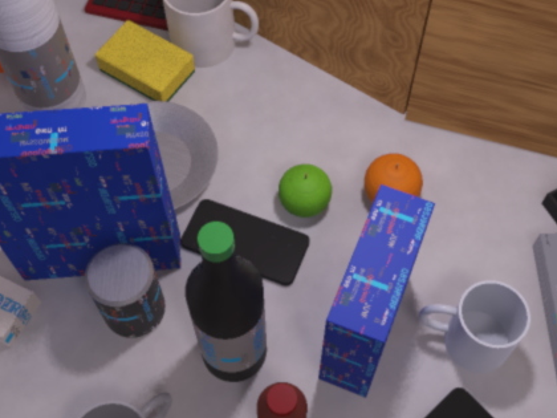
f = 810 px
From where this photo was taken, how far away is the bottle at pixel (x=227, y=307)? Give it in centimeters.

The depth is 75.3 centimetres.

Distance of the spot at (x=555, y=89) from the lens? Give it in centimeters.

Somewhere near 95.5 centimetres.

Depth check: which is nearer the camera, the spot at (x=121, y=93) or the spot at (x=52, y=33)?

the spot at (x=52, y=33)

The spot at (x=555, y=89) to the bottle at pixel (x=227, y=307), how far? Give it in centimeters.

That's roughly 48.4 centimetres.

What depth would a depth sensor at the camera report for the spot at (x=185, y=354)? Give it in centimeters.

The depth is 94.9 centimetres.

Is it the spot at (x=141, y=414) or the spot at (x=308, y=327) that's farther from the camera?

The spot at (x=308, y=327).

Give the depth of the spot at (x=447, y=394) relative to the camera. Give it in centimeters.

It's roughly 91.9 centimetres from the lens.

